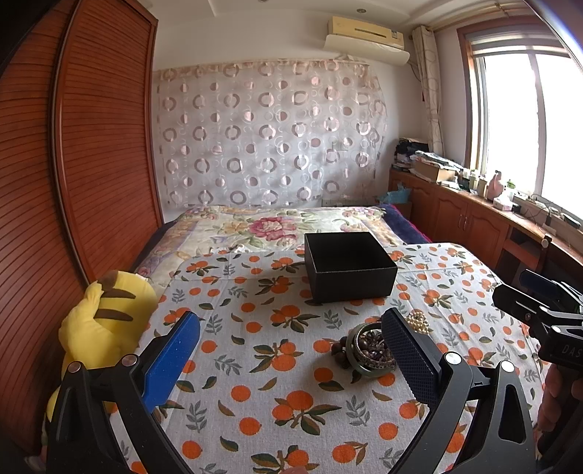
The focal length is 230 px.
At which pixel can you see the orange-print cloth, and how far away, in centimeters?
(261, 351), 24.8 centimeters

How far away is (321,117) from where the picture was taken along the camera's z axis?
193.6 cm

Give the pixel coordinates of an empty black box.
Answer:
(349, 266)

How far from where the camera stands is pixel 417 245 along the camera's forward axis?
0.483m

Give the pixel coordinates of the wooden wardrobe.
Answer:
[88, 163]

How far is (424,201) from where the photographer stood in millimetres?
1711

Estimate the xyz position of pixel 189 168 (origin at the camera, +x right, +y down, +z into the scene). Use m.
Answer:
(-0.995, -0.676, 1.990)

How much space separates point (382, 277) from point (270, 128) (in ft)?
6.501

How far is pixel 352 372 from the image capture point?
0.216 m

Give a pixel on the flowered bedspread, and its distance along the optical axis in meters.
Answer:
(276,225), 1.292 meters

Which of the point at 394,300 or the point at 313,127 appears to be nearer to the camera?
the point at 394,300

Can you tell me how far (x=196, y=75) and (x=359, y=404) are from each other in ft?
8.006

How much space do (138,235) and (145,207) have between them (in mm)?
172

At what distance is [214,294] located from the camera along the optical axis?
0.345 m

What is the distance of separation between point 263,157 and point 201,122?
2.293 ft

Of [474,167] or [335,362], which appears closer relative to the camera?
[335,362]

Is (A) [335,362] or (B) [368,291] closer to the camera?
(A) [335,362]

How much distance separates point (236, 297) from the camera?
0.338 m

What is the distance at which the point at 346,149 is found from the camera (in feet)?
6.834

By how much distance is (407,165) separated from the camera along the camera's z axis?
6.509 ft

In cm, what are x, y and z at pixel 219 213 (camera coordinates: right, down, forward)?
(-46.4, -15.7, 140.9)

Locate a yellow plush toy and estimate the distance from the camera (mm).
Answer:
(103, 321), 339 mm
